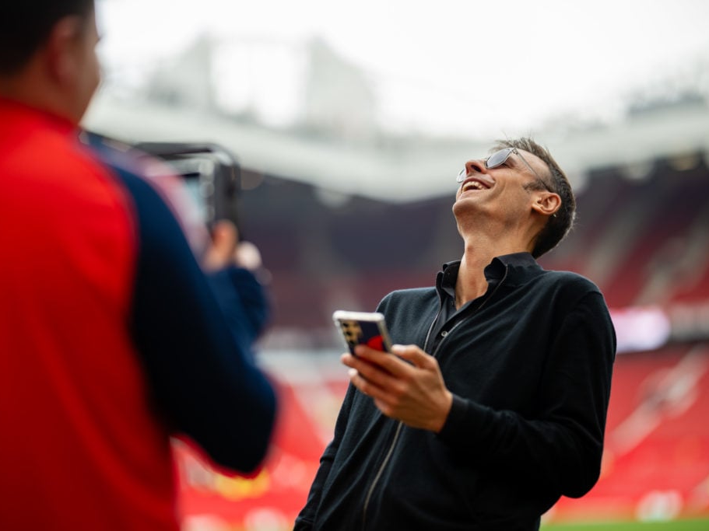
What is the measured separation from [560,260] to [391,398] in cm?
1835

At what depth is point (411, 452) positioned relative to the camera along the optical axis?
1.89 meters

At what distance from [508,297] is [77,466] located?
1.30 meters

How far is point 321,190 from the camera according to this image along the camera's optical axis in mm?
18633

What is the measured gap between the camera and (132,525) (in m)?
1.01

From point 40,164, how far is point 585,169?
54.8 ft

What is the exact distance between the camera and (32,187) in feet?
3.26

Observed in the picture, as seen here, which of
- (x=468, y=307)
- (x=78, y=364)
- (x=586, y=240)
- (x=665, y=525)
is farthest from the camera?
(x=586, y=240)

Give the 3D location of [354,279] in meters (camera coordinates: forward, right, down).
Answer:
(21.00, 0.00, 0.36)

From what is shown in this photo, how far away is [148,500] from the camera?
1.03 m

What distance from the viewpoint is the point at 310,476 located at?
57.7 ft

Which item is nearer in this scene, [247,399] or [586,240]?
[247,399]

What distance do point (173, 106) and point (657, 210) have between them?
11.0m

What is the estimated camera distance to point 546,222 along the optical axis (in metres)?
2.34

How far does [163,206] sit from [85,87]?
0.22 metres

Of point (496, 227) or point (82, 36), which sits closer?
point (82, 36)

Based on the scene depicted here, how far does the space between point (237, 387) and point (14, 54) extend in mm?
525

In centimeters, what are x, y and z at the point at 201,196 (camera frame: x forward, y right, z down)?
(214, -40, -18)

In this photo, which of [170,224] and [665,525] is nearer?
[170,224]

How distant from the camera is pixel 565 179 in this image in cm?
240

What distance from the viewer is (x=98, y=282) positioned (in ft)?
3.24

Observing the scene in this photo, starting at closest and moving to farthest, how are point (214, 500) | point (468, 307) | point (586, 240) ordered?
point (468, 307), point (214, 500), point (586, 240)

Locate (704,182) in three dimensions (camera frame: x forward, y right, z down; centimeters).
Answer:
(1807, 771, -183)
